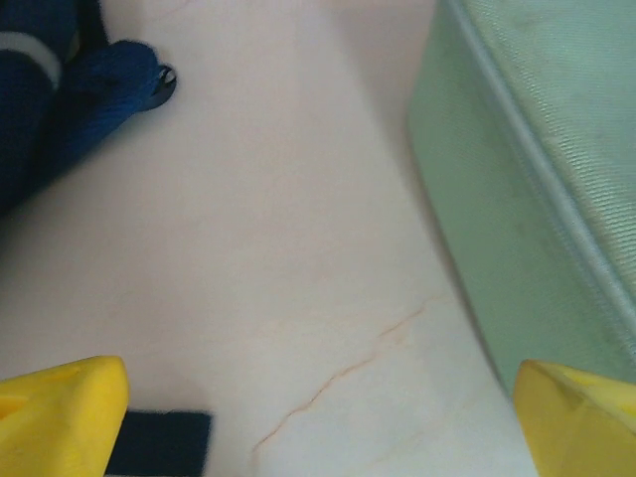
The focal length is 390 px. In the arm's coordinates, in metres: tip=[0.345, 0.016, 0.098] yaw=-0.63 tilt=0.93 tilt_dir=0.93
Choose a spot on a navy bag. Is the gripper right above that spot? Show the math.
Navy bag: pixel (40, 109)
Going straight down, the gripper lands at: (318, 402)
Offset right in the picture ≈ -0.137 m
Offset up in the picture ≈ 0.128 m
Picture right, in the arm's axes = (cos(yaw), sin(yaw)) = (cos(-0.63), sin(-0.63)) = (0.808, -0.589)
Picture up, in the arm's axes = (-sin(yaw), cos(yaw)) = (0.589, 0.808)
Move = offset right × picture right + offset up × picture up = -0.137 × (0.808, -0.589) + 0.128 × (0.589, 0.808) = (-0.035, 0.184) m
Target = tip + move = (0.345, 0.016) + (-0.035, 0.184) = (0.310, 0.200) m
Length of the move = √((-0.035)² + 0.184²) = 0.187 m
Lined up (within 0.02 m)? 0.187 ≥ 0.02, so no
